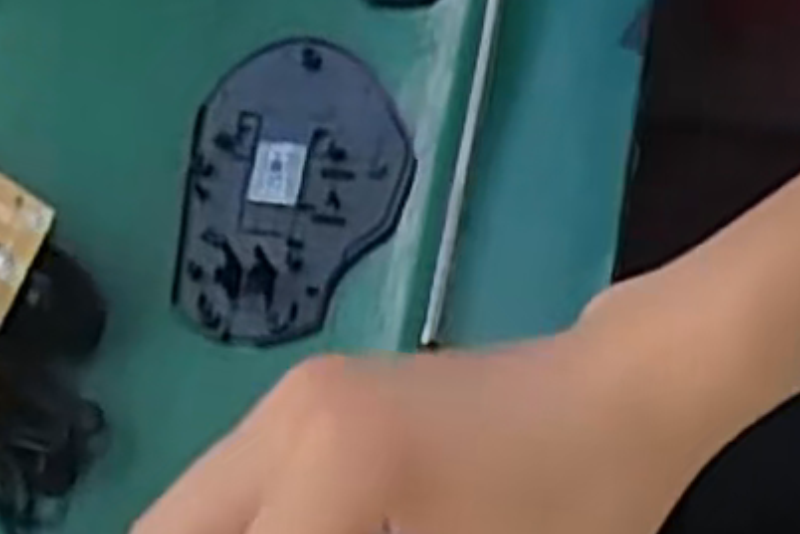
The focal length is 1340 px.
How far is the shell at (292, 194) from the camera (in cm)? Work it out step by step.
Edges: (292, 39), (292, 345)
Actual size ≈ 10.2 cm
Size in pixels = 345 - 39 = 306 px
Depth = focal length × actual size / size in pixels = 1340 × 10.2 / 306 = 44.7 cm
